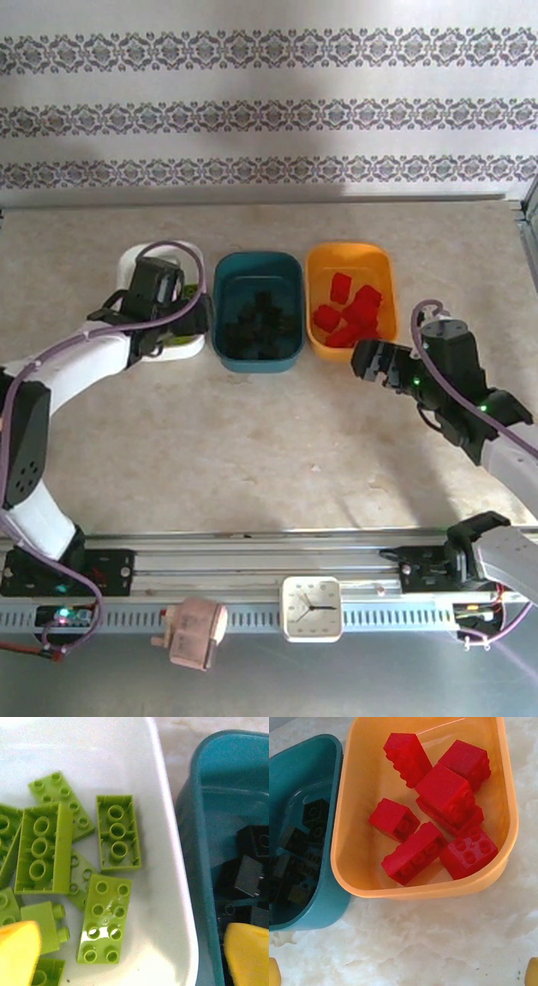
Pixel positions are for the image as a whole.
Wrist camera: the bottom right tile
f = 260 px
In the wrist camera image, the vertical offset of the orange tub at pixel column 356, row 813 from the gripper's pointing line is 11 mm up.
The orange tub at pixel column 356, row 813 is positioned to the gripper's left.
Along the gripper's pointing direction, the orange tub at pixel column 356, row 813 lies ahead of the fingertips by 210 mm.
